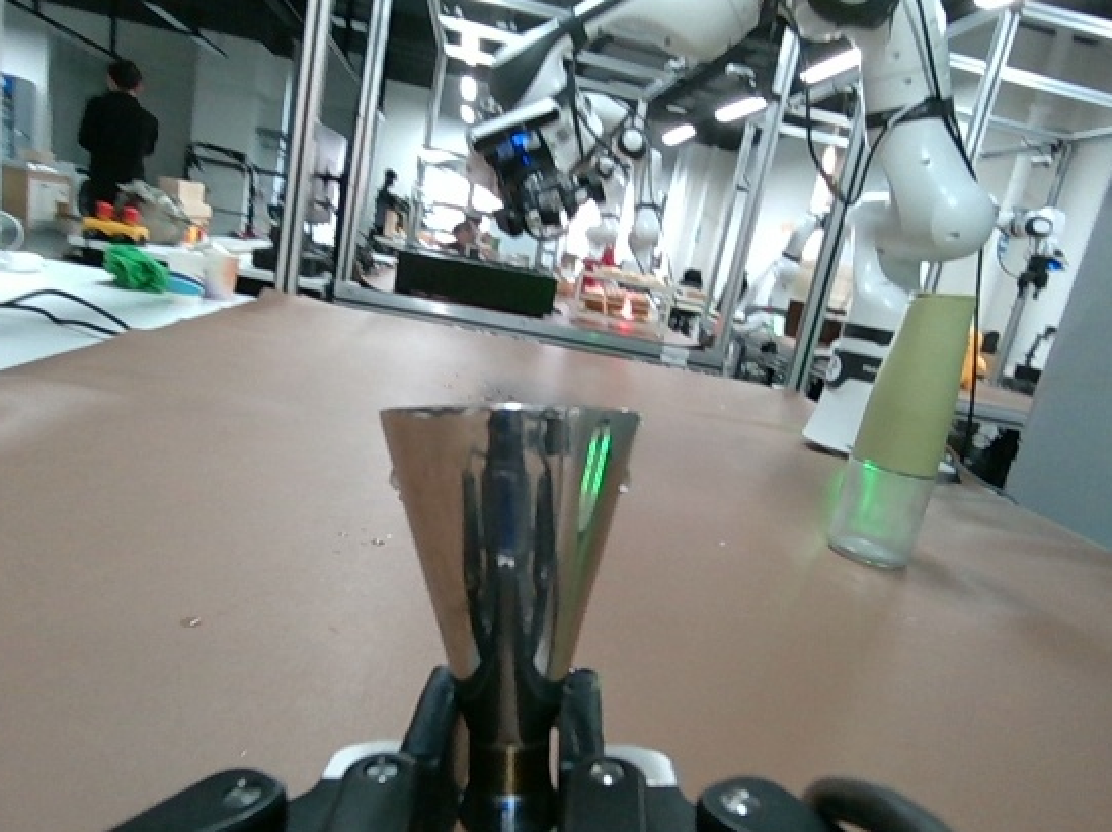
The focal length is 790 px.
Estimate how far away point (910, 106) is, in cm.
96.5
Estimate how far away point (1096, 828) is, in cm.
35.5
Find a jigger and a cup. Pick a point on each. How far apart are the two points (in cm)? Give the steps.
Jigger: at (507, 486), depth ≈ 12.3 cm
Cup: at (890, 476), depth ≈ 65.3 cm
Gap across the image ≈ 28.3 cm
Depth gap = 65.3 - 12.3 = 53.0 cm
Straight-line distance = sqrt(gap across the image^2 + depth gap^2) = sqrt(28.3^2 + 53.0^2) = 60.1 cm
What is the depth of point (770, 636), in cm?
49.1
